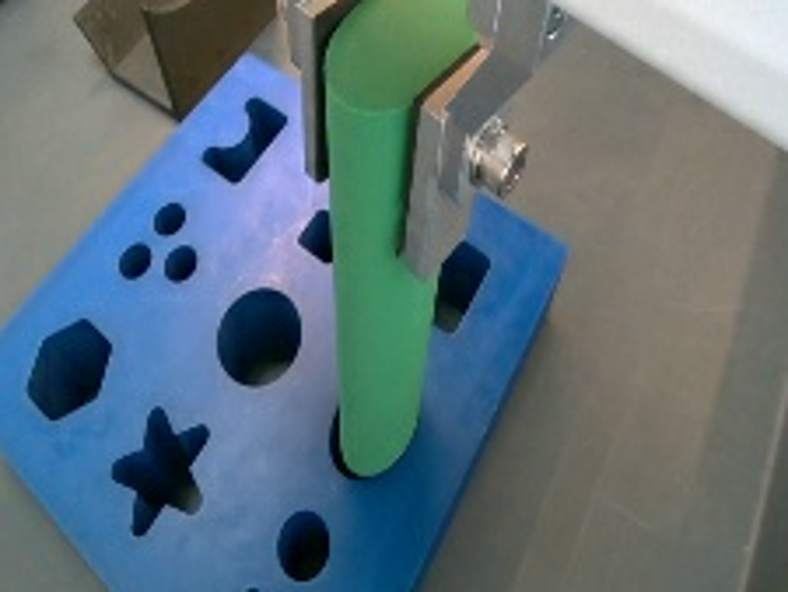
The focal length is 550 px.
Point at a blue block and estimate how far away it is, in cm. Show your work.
Position in the image: (117, 292)
Endpoints: (46, 279), (446, 523)
Apparent size = √((446 − 46)² + (523 − 279)²) = 469 px
Real size ≈ 23.2 cm
Distance from the camera = focal length × real size ÷ apparent size = 550 × 23.2 ÷ 469 = 27.2 cm
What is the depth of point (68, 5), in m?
0.486
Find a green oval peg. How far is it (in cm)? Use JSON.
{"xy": [386, 239], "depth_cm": 14.4}
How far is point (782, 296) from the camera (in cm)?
32.0
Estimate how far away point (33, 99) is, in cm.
43.7
